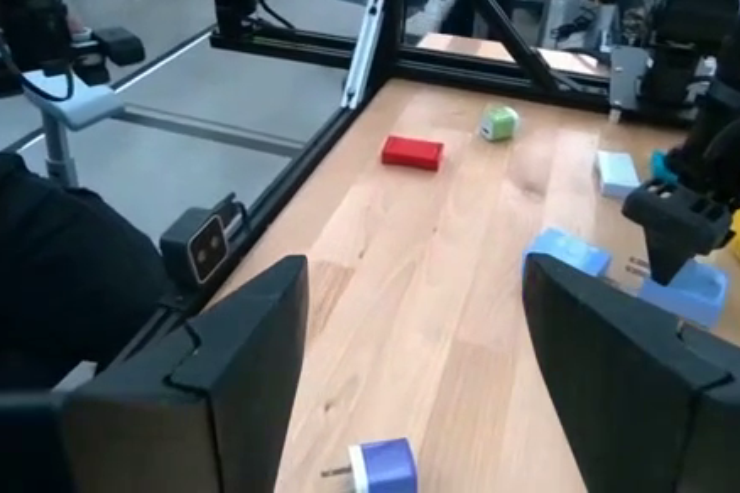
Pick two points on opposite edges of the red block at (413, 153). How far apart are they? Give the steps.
Actual size: about 6.1 cm
Edges: (382, 149), (439, 157)
Apparent size = sqrt((439 - 382)^2 + (157 - 149)^2) = 58 px
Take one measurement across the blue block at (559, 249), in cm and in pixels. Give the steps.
Actual size: about 6.1 cm
Edges: (531, 243), (609, 260)
Apparent size = sqrt((609 - 531)^2 + (260 - 243)^2) = 80 px
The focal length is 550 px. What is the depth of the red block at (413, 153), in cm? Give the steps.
Depth = focal length * actual size / apparent size = 550 * 6.1 / 58 = 57.8 cm
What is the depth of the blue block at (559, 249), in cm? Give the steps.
Depth = focal length * actual size / apparent size = 550 * 6.1 / 80 = 41.9 cm
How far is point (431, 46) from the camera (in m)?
0.871
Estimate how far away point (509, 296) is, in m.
0.438
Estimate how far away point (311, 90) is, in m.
2.590
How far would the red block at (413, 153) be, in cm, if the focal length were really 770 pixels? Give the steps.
Depth = focal length * actual size / apparent size = 770 * 6.1 / 58 = 81.0 cm
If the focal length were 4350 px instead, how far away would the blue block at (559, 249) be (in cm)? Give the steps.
Depth = focal length * actual size / apparent size = 4350 * 6.1 / 80 = 331.7 cm
